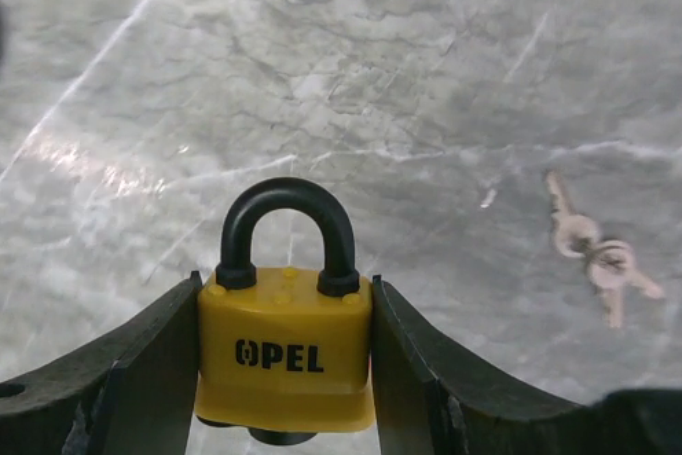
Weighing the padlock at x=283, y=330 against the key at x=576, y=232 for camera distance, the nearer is the padlock.
